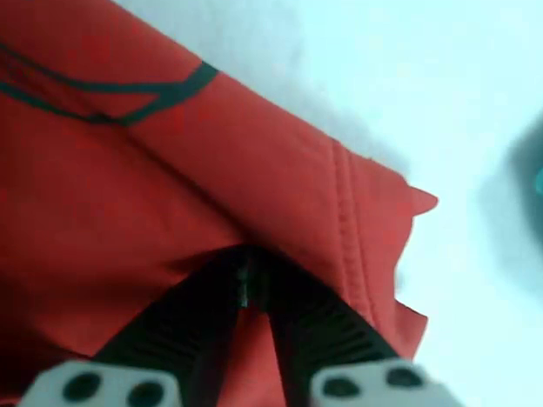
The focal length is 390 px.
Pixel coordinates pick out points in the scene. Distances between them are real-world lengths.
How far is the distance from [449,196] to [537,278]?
4.3 centimetres

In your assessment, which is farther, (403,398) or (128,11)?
(128,11)

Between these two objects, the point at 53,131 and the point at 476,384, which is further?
the point at 476,384

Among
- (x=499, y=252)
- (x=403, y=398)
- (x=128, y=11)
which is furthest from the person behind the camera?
(x=499, y=252)

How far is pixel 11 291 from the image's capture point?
11.5cm

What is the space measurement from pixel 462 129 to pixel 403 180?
22mm

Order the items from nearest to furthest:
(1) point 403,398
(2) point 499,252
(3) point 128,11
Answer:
(1) point 403,398 < (3) point 128,11 < (2) point 499,252

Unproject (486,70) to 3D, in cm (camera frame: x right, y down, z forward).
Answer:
(5.8, -3.6, 10.4)

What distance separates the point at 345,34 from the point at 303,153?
32 mm

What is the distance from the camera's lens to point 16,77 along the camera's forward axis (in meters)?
0.10

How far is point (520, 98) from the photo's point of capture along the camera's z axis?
4.21 inches

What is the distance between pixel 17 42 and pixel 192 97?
0.04 meters

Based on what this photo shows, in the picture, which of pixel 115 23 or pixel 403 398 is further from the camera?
pixel 115 23

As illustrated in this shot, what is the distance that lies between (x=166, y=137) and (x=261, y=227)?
0.04 metres

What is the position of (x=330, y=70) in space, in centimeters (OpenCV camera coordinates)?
(1.5, -3.5, 10.2)

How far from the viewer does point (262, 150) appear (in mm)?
104

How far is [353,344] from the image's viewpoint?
86 mm

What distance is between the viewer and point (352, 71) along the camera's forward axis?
0.10m

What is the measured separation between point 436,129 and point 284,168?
0.144 ft

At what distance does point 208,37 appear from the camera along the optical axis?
0.10 meters

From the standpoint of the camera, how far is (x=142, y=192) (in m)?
0.11

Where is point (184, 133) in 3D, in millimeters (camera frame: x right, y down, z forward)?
(-23, -18, 103)

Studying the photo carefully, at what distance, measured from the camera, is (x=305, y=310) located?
9.8 centimetres
